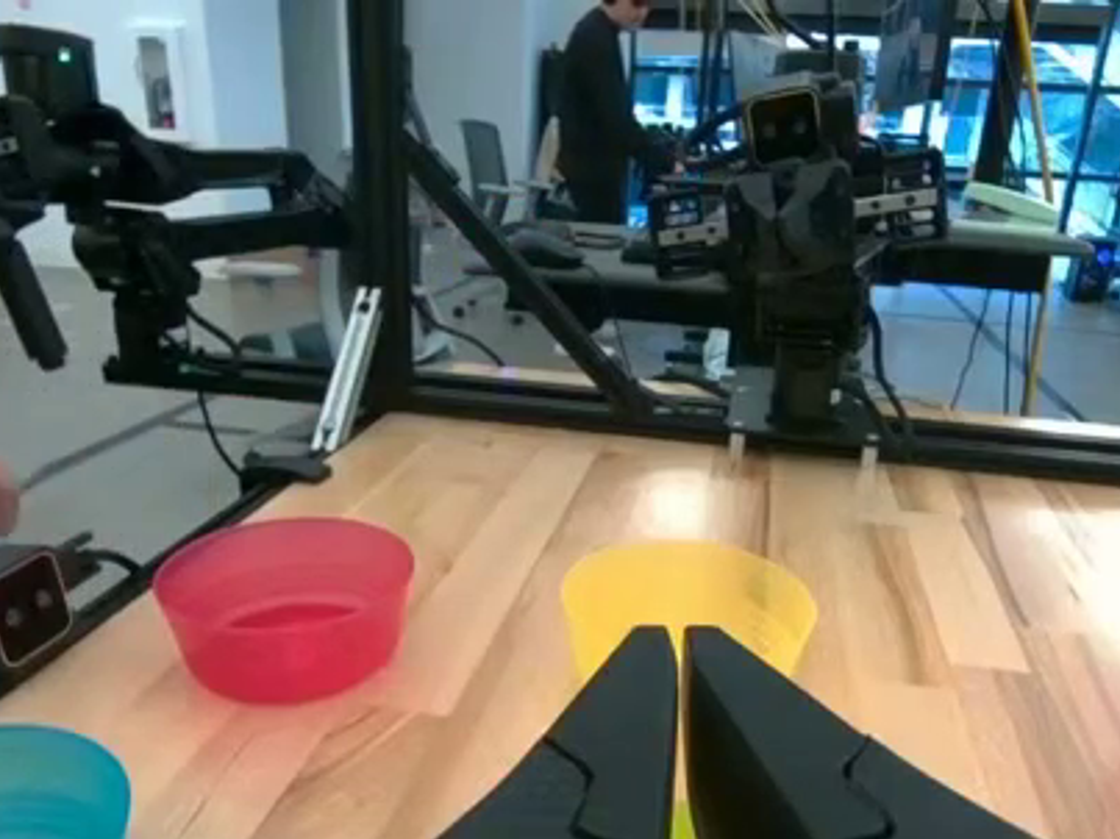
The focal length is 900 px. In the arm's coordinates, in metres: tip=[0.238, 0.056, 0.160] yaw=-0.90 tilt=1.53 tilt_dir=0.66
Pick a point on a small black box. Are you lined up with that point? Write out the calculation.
Small black box: at (20, 595)
Going straight down, the gripper lands: below the picture
Error right in the picture ≈ -0.261 m
Error up in the picture ≈ 0.258 m
Picture right, in the arm's axes = (cos(yaw), sin(yaw)) = (cos(-0.90), sin(-0.90)) = (0.622, -0.783)
Picture up, in the arm's axes = (-sin(yaw), cos(yaw)) = (0.783, 0.622)
Move = error right * picture right + error up * picture up = -0.261 * (0.622, -0.783) + 0.258 * (0.783, 0.622) = (0.040, 0.365) m
New position = tip + move = (0.238, 0.056) + (0.040, 0.365) = (0.278, 0.421) m
Length of the move = sqrt(0.040^2 + 0.365^2) = 0.367 m
Lined up (within 0.02 m)? 0.367 >= 0.02, so no
